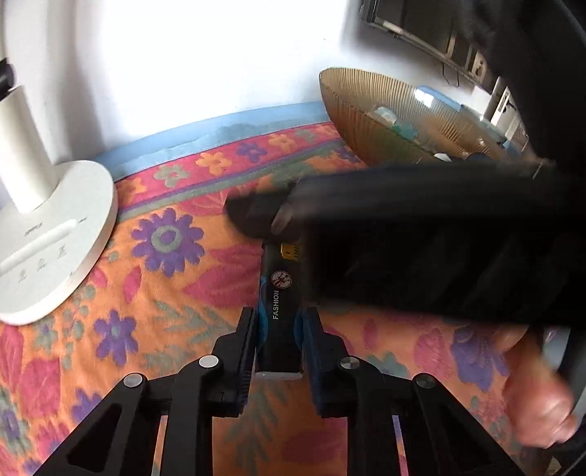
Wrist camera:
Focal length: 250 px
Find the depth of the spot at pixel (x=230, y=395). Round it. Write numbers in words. Six centimetres
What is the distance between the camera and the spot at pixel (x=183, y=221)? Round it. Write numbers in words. Sixteen centimetres
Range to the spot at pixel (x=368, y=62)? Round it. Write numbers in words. Thirty-seven centimetres
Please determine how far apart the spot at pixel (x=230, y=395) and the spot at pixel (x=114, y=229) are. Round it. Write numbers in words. Fourteen centimetres
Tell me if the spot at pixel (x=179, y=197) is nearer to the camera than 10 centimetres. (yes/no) No
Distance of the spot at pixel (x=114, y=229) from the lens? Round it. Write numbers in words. Fourteen centimetres
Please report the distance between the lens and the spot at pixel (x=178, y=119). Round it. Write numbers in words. Twenty-six centimetres
